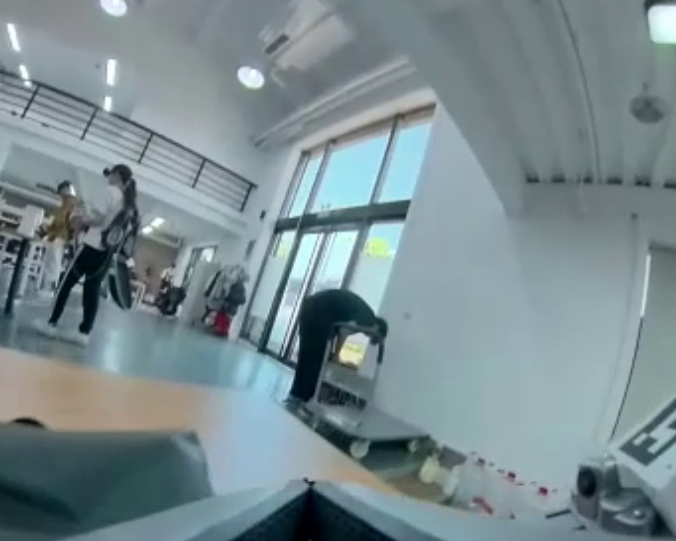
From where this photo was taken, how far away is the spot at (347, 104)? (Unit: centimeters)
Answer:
About 531.0 cm from the camera.
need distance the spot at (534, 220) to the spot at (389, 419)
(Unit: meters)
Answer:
I'd say 2.261 m.
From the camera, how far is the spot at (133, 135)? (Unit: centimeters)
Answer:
Its depth is about 512.7 cm.
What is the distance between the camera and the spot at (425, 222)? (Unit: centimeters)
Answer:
Roughly 340.6 cm.
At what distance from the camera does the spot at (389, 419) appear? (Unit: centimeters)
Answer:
Depth: 251.1 cm.
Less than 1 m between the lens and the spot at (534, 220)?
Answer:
no
